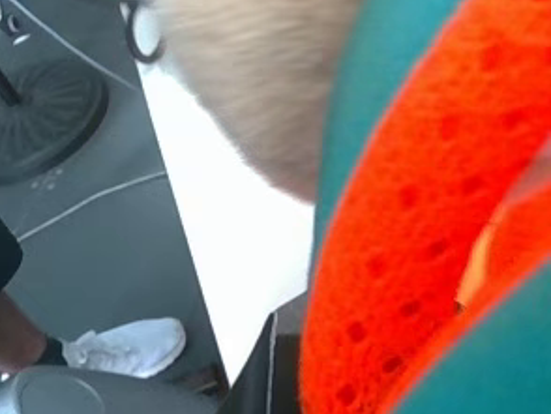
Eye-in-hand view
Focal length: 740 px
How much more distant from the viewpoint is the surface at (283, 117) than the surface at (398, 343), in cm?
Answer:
2.6
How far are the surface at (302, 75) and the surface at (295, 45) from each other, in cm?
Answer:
0.3
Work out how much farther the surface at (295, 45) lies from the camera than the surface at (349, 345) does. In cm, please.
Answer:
2.1
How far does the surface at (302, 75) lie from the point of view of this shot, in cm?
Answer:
8.3
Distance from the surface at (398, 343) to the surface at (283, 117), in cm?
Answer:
3.5
